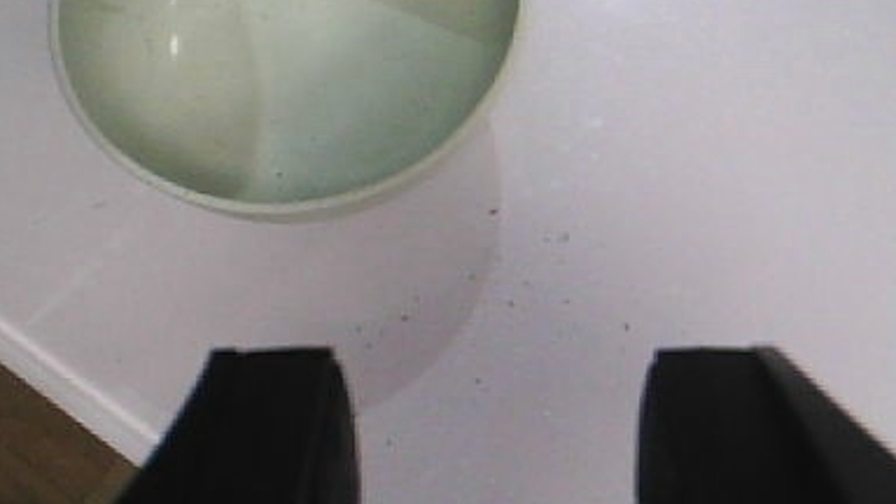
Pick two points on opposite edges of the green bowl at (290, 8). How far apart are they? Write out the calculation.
Real size: about 12.7 cm
Opposite edges: (52, 8), (516, 8)
Size in pixels = 516 - 52 = 464 px
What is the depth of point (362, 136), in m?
0.356
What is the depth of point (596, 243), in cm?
35.2
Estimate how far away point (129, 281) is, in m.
0.349
